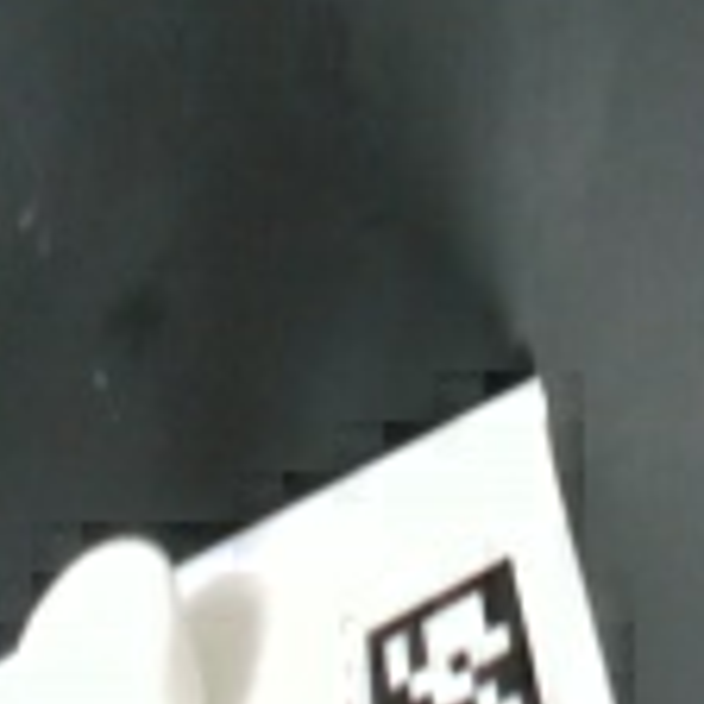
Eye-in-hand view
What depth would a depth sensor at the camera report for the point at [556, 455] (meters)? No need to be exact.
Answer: 0.15
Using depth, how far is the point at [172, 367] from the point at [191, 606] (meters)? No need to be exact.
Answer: 0.02
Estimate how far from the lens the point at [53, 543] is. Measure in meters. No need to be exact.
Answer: 0.15
